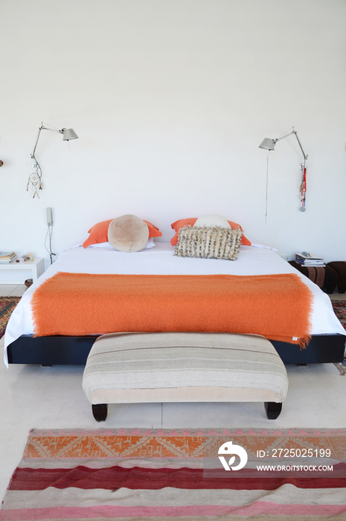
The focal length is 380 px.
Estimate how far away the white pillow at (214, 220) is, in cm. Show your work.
Opposite edges: (193, 224), (230, 225)
Physical size ≈ 33.8 cm
Size in the image = sqrt((230 - 193)^2 + (225 - 224)^2) = 37 px
Depth = focal length * physical size / size in the image = 380 * 33.8 / 37 = 347.1 cm
